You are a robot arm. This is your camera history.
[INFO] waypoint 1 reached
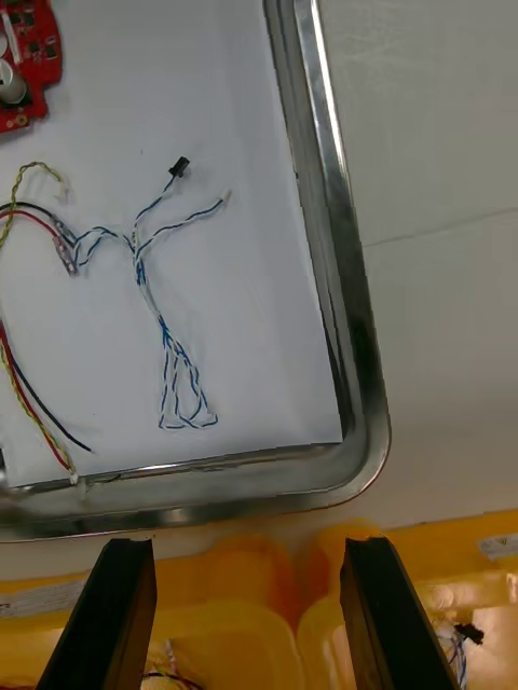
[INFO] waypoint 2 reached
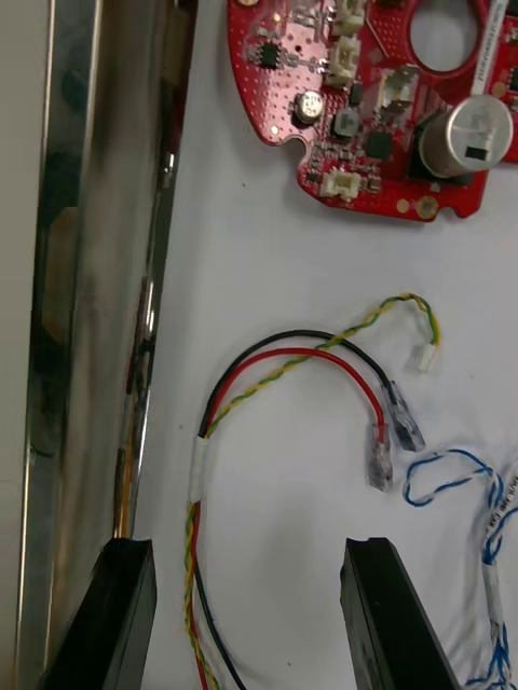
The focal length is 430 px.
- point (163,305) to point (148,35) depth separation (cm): 3.3
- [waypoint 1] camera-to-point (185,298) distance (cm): 23.9
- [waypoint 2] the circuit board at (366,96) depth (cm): 10.6
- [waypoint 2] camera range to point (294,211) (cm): 12.3
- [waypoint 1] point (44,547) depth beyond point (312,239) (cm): 5.5
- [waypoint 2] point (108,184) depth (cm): 10.2
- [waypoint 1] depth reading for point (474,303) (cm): 22.3
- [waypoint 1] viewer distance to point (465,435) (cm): 23.4
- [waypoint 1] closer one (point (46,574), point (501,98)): point (501,98)
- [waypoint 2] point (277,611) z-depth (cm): 15.6
